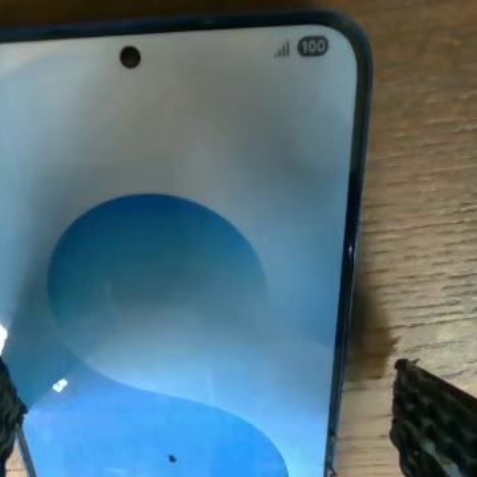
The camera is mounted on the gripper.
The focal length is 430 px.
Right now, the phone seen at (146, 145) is 0.05 m from the gripper tips.
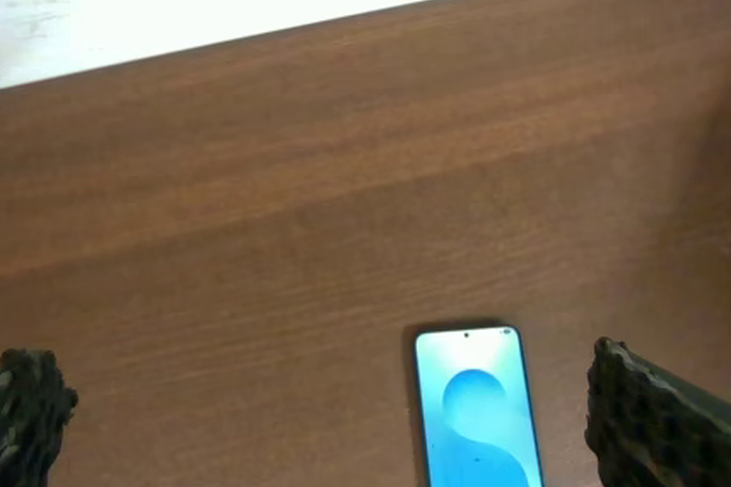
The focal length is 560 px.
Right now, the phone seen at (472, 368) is 0.31 m from the gripper tips.
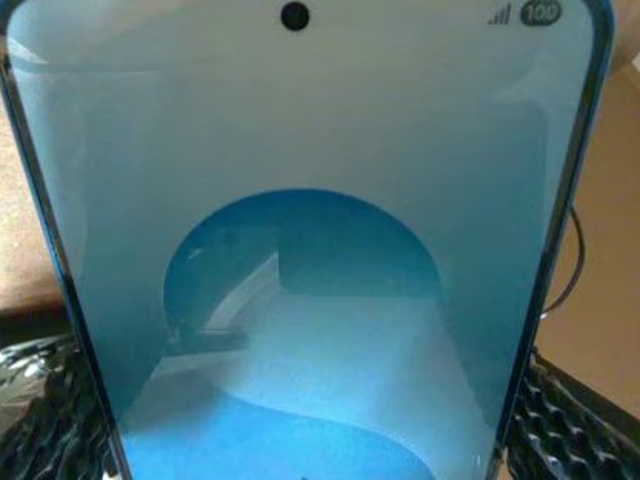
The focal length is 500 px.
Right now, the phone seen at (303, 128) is 0.05 m from the gripper tips.
